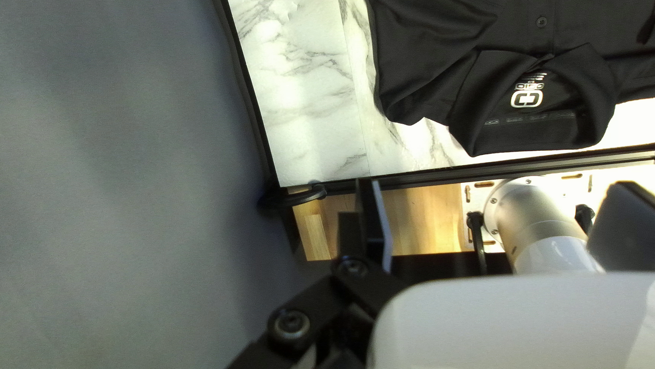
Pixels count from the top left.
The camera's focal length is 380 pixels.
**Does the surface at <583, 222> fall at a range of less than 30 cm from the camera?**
nope

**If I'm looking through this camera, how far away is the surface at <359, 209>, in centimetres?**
approx. 12.1 cm

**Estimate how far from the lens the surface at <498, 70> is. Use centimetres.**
approx. 51.4 cm

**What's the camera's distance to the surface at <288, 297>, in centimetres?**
approx. 72.2 cm

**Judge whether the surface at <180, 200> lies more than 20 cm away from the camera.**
yep

